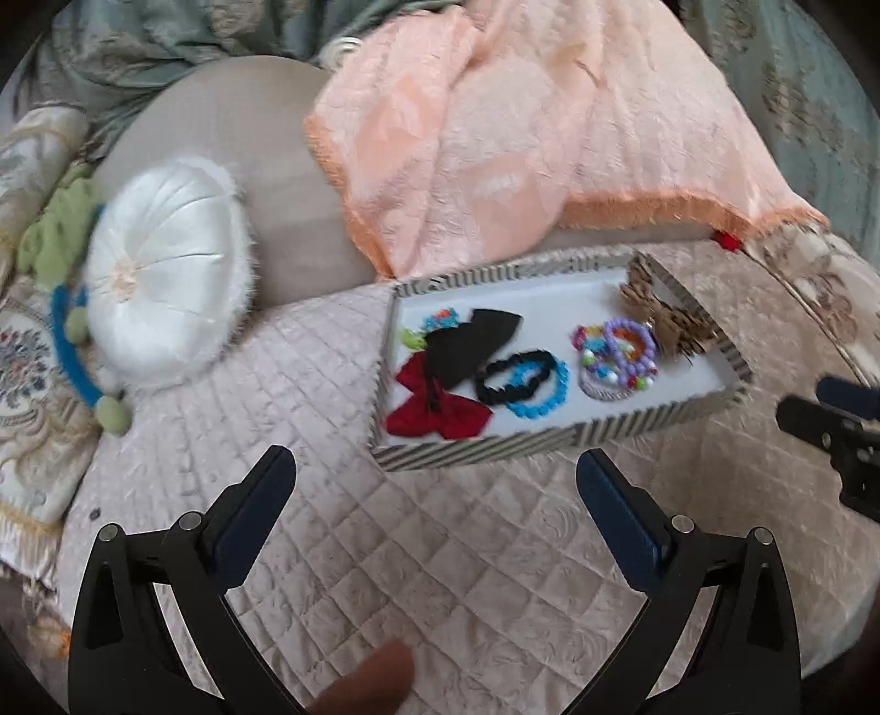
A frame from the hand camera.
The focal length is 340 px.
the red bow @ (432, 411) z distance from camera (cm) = 27.0
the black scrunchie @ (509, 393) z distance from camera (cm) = 27.0
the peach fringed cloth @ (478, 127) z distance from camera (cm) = 37.8
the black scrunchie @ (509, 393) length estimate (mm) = 69
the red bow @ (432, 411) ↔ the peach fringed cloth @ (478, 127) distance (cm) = 37.6
